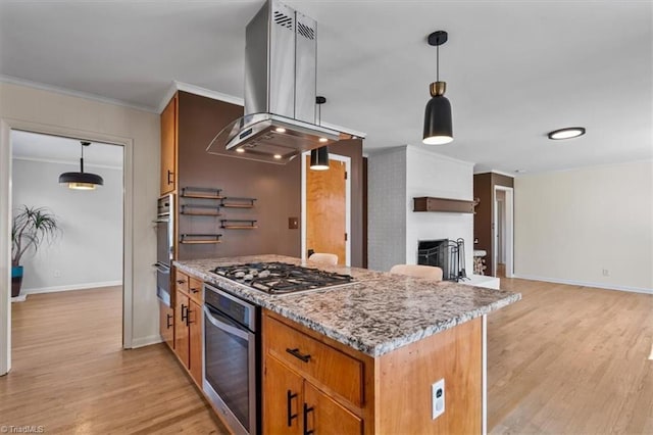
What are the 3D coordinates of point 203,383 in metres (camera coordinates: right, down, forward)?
(-0.79, 1.06, 2.06)

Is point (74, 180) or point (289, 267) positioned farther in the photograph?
point (74, 180)

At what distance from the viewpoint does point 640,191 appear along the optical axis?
586 cm

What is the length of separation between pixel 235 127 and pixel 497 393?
2.64 m

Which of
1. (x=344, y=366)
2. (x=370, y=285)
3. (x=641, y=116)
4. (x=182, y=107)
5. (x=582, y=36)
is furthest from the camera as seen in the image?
(x=641, y=116)

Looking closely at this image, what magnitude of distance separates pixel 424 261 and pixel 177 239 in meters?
3.91

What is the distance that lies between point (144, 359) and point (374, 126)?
3.45m

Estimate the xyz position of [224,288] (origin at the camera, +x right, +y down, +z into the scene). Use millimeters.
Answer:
(-538, 375, 1699)

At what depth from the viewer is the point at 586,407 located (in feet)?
7.25

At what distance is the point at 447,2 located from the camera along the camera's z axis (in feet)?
5.62

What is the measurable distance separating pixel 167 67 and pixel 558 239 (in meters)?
7.69

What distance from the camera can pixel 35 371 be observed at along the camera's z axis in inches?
104

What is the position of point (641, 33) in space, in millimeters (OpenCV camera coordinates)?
(1941, -1136, 1979)

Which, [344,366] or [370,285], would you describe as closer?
[344,366]

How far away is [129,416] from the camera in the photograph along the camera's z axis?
2.05 m

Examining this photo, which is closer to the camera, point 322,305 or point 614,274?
point 322,305

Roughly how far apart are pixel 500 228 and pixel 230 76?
928 cm

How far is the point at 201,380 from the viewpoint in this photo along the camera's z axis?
2.11 meters

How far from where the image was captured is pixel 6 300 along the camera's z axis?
2.66 metres

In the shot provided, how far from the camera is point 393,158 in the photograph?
5.16 m

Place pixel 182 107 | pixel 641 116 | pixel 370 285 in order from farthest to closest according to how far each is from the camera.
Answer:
1. pixel 641 116
2. pixel 182 107
3. pixel 370 285

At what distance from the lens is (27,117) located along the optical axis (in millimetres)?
2711

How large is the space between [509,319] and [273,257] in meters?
3.25
